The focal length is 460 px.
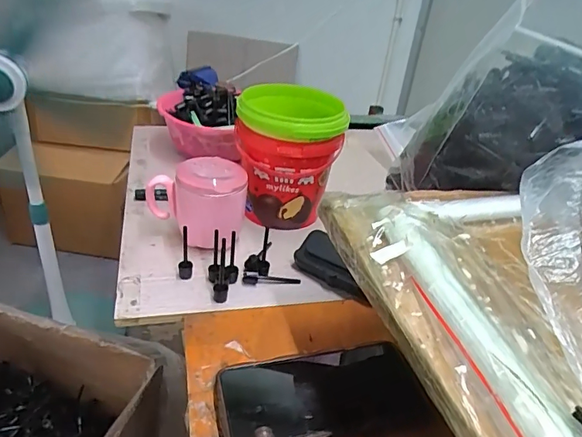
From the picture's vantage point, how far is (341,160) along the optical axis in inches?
33.43

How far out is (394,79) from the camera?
1746 mm

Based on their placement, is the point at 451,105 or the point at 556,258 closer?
the point at 556,258

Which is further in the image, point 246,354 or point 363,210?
point 246,354

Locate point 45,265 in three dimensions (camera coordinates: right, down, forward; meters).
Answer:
(-0.643, 0.124, 1.202)

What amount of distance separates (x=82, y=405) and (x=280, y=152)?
2.247 feet

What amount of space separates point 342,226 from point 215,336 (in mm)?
170

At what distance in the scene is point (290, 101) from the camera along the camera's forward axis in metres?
0.61

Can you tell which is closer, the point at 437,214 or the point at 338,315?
the point at 437,214

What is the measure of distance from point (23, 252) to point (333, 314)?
4.868 ft

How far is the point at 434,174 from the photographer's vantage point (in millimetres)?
477

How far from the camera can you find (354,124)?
95.2 centimetres

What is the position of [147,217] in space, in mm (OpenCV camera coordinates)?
(-183, -1, 582)

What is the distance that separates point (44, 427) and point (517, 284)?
86.0 cm

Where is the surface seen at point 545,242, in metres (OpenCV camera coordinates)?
(0.161, 0.015, 0.289)

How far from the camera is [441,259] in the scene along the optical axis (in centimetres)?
29.6

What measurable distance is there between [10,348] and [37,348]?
3.80 inches

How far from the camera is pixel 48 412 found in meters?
0.86

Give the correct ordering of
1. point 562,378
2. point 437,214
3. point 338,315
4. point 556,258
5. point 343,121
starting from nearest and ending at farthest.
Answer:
point 562,378 < point 556,258 < point 437,214 < point 338,315 < point 343,121

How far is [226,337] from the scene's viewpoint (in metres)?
0.43

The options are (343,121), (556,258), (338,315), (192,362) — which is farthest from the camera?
(343,121)

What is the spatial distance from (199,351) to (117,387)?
1.728 ft

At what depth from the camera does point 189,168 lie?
511mm
